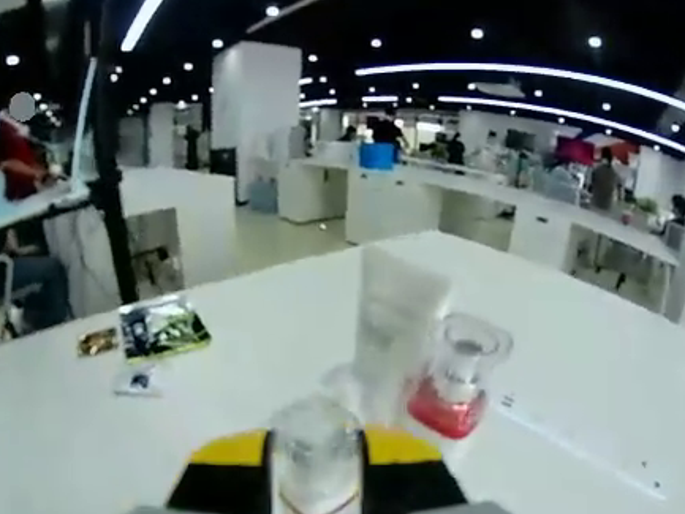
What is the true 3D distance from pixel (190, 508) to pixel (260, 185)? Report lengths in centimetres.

427.1 centimetres

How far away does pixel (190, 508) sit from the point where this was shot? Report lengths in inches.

2.1 inches

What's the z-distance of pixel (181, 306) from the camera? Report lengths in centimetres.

46.3 centimetres

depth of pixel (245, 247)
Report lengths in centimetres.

294.3 centimetres

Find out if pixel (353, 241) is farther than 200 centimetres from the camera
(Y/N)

Y

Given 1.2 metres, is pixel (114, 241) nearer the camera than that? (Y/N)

Y

